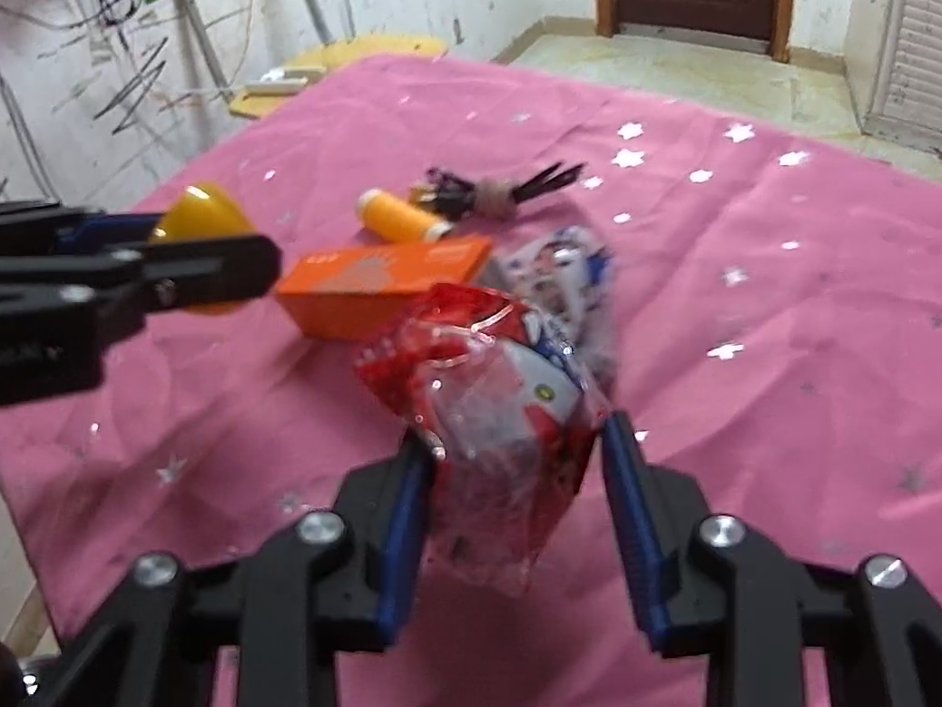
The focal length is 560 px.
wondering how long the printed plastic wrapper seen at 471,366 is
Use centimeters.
6.0 cm
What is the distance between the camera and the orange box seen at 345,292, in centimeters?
16.9 cm
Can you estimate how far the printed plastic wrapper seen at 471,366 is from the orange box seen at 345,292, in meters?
0.079 m
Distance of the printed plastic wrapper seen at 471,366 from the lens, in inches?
4.2 in
